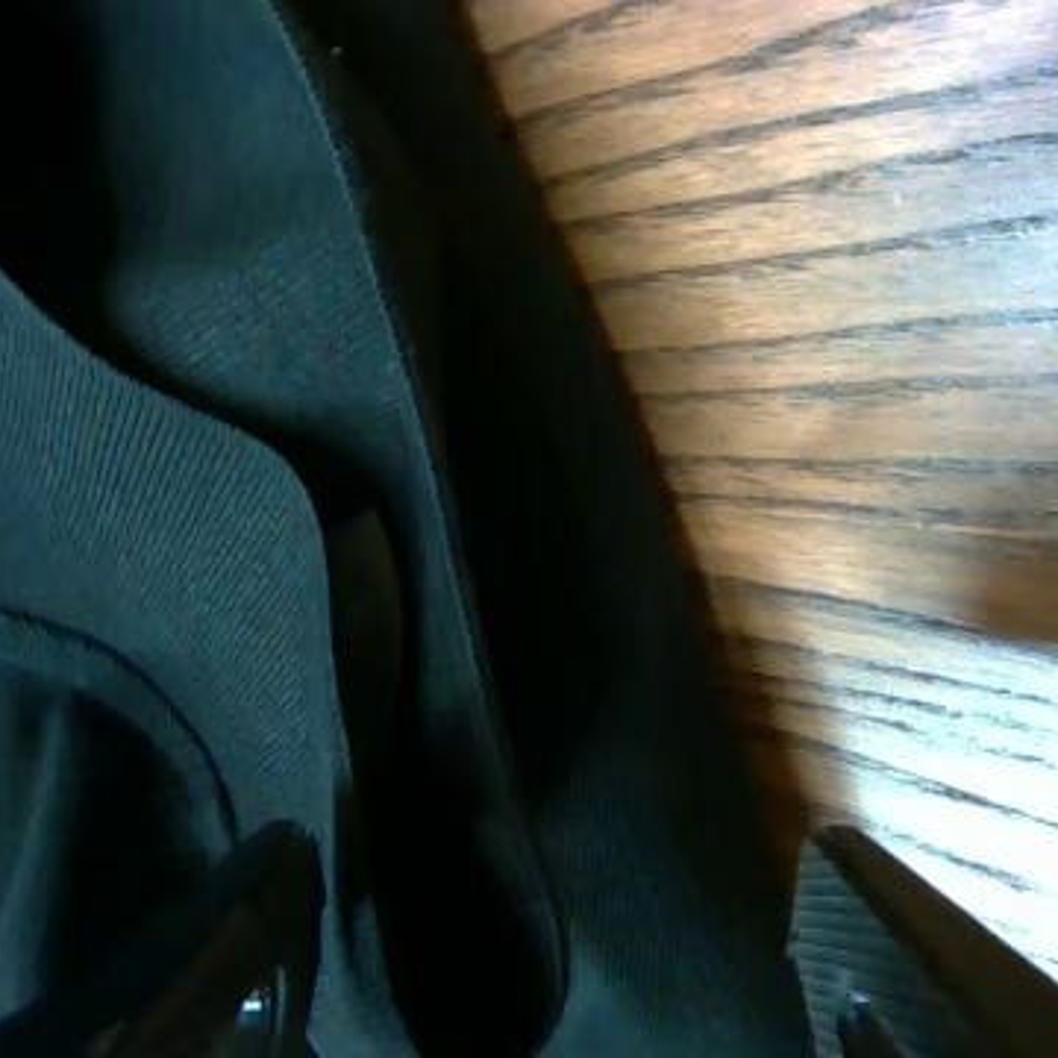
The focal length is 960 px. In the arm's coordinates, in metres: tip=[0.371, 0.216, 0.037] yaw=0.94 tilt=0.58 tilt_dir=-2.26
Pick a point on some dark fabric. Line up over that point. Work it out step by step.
Dark fabric: at (98, 274)
Going straight down, the gripper lands at: (743, 672)
Error right in the picture ≈ -0.107 m
Error up in the picture ≈ 0.047 m
Picture right, in the arm's axes = (cos(yaw), sin(yaw)) = (cos(0.94), sin(0.94)) = (0.590, 0.808)
Picture up, in the arm's axes = (-sin(yaw), cos(yaw)) = (-0.808, 0.590)
Move = error right · picture right + error up · picture up = -0.107 · (0.590, 0.808) + 0.047 · (-0.808, 0.590) = (-0.101, -0.059) m
Goal = tip + move = (0.371, 0.216) + (-0.101, -0.059) = (0.270, 0.157) m
Distance to move = √((-0.101)² + (-0.059)²) = 0.117 m
Lined up before the move (within 0.02 m)? 0.117 ≥ 0.02, so no
